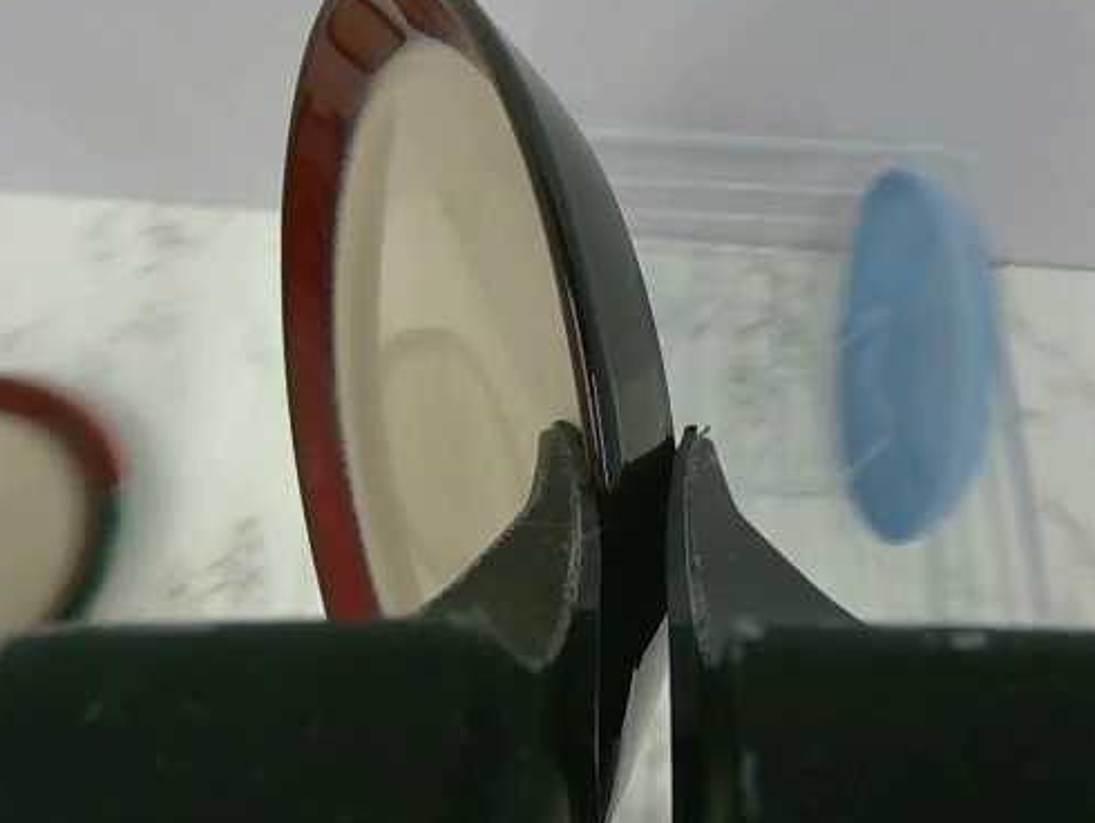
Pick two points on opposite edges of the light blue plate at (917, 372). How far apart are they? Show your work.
Real size ≈ 16.8 cm
Opposite edges: (918, 177), (918, 535)
Size in pixels = 535 - 177 = 358 px
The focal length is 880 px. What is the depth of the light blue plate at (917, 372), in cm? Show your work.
Depth = focal length · real size / size in pixels = 880 · 16.8 / 358 = 41.3 cm
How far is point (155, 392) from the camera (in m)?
0.556
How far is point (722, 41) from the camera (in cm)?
45.9
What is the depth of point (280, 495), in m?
0.529
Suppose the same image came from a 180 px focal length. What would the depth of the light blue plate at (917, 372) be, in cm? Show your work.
Depth = focal length · real size / size in pixels = 180 · 16.8 / 358 = 8.4 cm
